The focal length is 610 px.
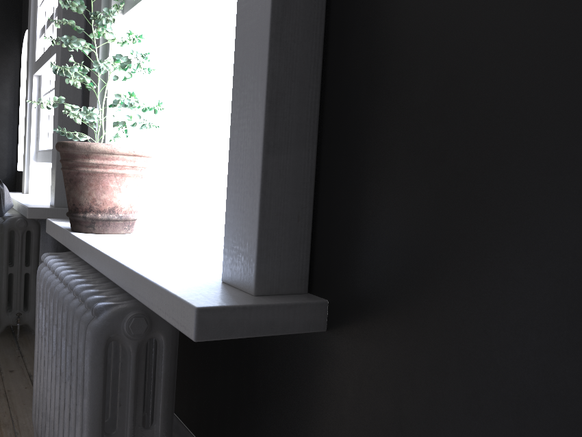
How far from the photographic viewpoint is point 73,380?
1708 millimetres

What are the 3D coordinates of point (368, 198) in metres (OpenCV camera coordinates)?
(0.15, -0.04, 1.18)

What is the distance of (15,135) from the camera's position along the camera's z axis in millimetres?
7090

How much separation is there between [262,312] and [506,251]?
52 centimetres

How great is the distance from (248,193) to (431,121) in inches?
17.9

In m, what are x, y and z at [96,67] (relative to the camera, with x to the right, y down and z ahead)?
(-0.71, -0.55, 2.22)

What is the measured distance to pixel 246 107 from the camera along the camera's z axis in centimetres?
134

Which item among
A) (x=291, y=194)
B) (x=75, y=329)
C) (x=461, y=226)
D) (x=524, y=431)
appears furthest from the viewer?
(x=75, y=329)

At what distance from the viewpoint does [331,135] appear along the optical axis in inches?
51.0

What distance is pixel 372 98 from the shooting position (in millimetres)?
1171

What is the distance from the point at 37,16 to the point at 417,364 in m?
4.90

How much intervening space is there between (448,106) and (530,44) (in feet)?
0.56

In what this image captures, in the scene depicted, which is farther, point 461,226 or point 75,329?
point 75,329

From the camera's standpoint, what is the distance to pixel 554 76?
2.69 feet

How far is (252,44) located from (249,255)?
0.46 m

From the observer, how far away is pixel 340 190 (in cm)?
126

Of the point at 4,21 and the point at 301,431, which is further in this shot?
the point at 4,21

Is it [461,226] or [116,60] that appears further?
[116,60]

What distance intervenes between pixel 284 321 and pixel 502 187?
542 millimetres

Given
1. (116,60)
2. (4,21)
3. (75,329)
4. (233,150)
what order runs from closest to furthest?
(233,150)
(75,329)
(116,60)
(4,21)

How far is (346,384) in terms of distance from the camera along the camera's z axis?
1.23 meters

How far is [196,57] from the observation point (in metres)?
2.93

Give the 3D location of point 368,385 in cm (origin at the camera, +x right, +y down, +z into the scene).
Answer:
(15, 32, 116)
